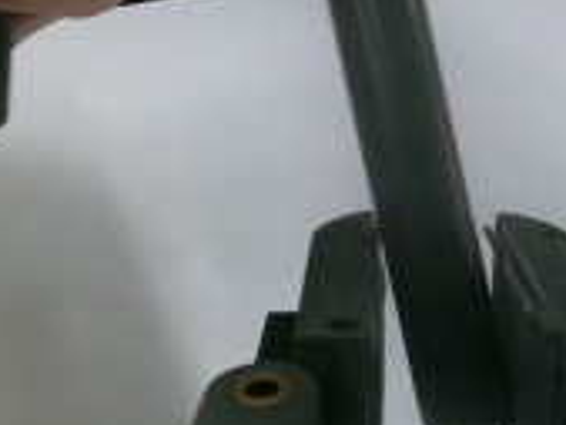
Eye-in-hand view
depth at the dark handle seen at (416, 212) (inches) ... 3.1
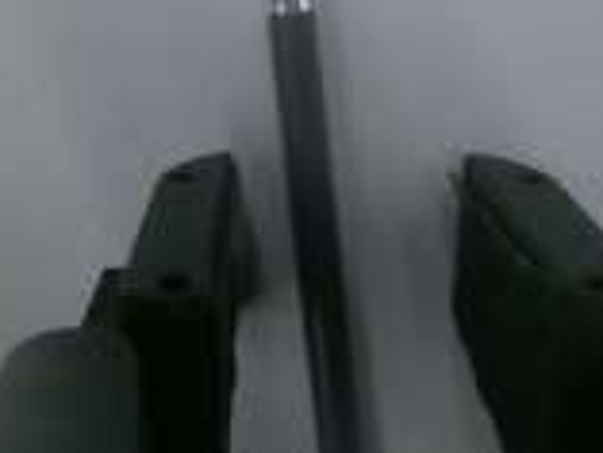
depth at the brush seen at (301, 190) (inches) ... 4.2
